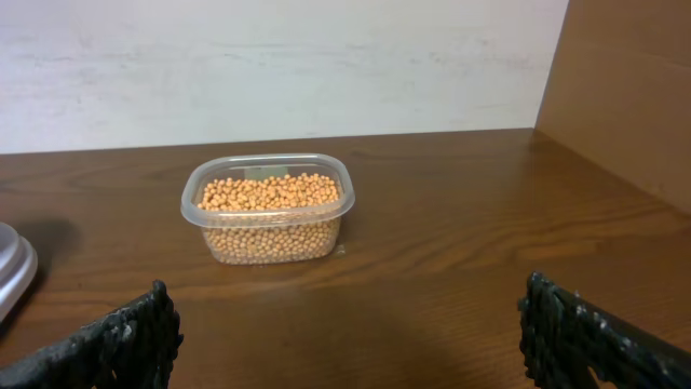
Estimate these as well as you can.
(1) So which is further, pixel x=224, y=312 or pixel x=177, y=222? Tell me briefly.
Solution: Of the pair pixel x=224, y=312 and pixel x=177, y=222, the one farther out is pixel x=177, y=222.
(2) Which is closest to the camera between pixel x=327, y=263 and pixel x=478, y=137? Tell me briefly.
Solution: Of pixel x=327, y=263 and pixel x=478, y=137, the one in front from the camera's view is pixel x=327, y=263.
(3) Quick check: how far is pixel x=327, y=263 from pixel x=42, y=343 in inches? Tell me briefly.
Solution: The vector from pixel x=327, y=263 to pixel x=42, y=343 has a length of 9.3 inches.
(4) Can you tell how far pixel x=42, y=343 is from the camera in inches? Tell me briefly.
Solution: Pixel x=42, y=343 is at a depth of 10.5 inches.
